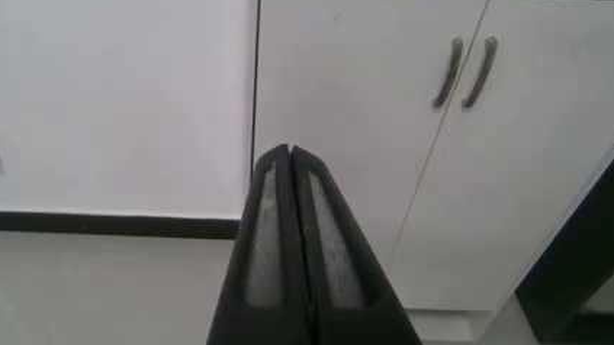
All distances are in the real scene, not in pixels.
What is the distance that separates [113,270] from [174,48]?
1.774 ft

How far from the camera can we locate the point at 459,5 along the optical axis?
50.4 centimetres

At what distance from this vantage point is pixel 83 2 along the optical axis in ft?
2.369

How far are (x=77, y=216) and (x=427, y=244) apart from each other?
30.10 inches

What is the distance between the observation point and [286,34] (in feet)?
1.637

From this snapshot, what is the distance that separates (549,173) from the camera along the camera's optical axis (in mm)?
687

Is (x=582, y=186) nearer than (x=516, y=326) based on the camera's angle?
Yes

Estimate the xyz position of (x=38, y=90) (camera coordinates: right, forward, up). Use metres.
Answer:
(-0.489, 0.820, 0.150)

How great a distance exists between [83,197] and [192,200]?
9.63 inches

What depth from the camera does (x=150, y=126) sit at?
0.900 m

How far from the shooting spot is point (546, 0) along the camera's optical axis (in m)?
0.510

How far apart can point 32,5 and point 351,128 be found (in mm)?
545

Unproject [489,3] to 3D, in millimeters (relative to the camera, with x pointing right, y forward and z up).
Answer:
(182, 507, 170)

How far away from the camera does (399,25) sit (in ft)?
1.674

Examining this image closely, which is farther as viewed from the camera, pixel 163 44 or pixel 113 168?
pixel 113 168

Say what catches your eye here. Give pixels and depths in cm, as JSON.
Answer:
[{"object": "white cabinet", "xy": [471, 134], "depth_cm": 62.9}]

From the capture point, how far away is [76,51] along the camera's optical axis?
2.548ft

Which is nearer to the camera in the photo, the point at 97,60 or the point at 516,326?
the point at 97,60
